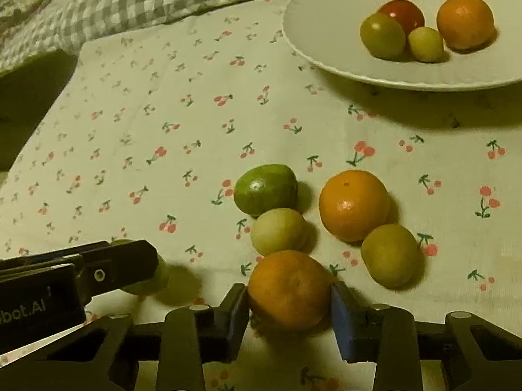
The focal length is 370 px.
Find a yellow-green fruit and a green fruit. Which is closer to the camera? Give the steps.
Yellow-green fruit: pixel (389, 254), depth ≈ 15.1 cm
Green fruit: pixel (265, 188), depth ≈ 18.7 cm
Comparison: 15.1 < 18.7
Closer: yellow-green fruit
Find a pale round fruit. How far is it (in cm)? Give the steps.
Pixel: (278, 230)
Edge pixels: (250, 236), (307, 226)
Apparent size = √((307 − 250)² + (236 − 226)²) = 58 px
True size ≈ 2.8 cm
Depth = focal length × true size ÷ apparent size = 370 × 2.8 ÷ 58 = 17.9 cm
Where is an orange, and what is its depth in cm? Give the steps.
Pixel: (289, 288)
Edge pixels: (283, 329), (296, 250)
Apparent size = √((296 − 283)² + (329 − 250)²) = 80 px
True size ≈ 2.9 cm
Depth = focal length × true size ÷ apparent size = 370 × 2.9 ÷ 80 = 13.4 cm
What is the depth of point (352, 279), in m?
0.170
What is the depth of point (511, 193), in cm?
16.8
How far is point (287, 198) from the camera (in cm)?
18.8
